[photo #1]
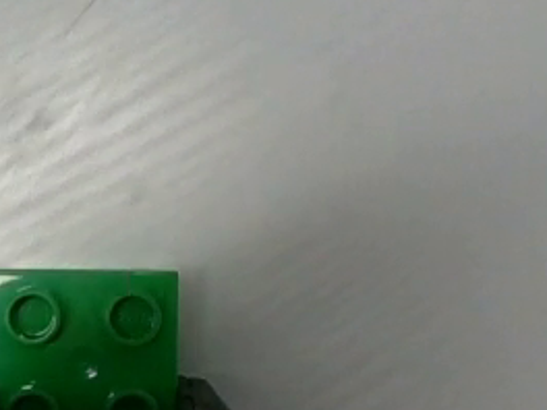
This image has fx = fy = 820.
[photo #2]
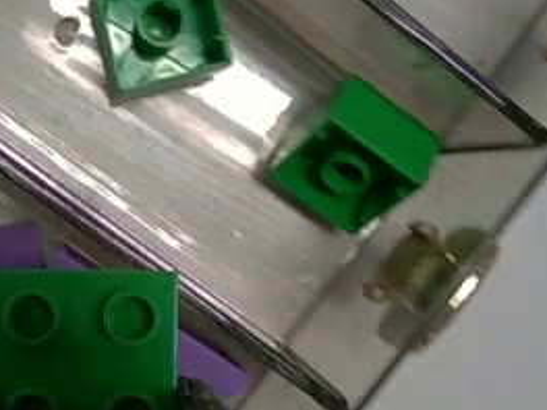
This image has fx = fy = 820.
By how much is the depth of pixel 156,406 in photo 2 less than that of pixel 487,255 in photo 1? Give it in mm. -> 33 mm.
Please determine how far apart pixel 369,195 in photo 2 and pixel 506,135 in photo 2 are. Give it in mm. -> 38 mm.
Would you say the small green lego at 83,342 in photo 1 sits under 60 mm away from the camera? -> No.
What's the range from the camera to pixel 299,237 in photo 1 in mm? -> 158 mm.
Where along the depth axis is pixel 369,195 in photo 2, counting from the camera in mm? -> 238 mm.
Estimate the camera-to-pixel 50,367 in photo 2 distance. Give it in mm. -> 131 mm.
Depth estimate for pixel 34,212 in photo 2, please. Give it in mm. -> 237 mm.
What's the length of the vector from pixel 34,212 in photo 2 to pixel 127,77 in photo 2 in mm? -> 48 mm.
